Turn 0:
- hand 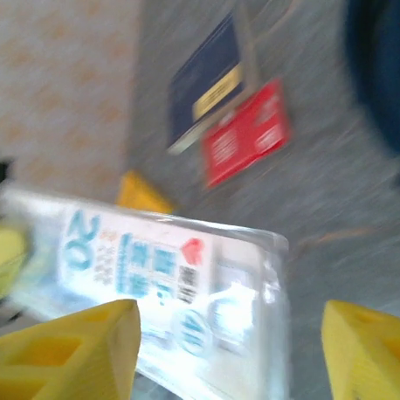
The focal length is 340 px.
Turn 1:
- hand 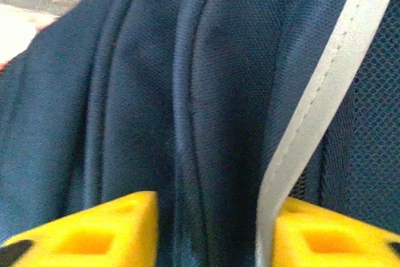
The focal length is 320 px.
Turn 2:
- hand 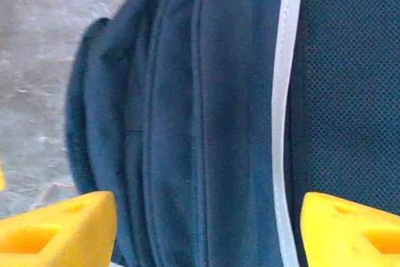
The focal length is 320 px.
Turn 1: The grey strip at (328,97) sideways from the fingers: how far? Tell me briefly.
Close to 1.1 inches to the right.
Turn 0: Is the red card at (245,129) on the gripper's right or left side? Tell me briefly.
Right, no doubt.
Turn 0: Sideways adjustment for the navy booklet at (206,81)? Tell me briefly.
Maybe 1.4 inches to the left.
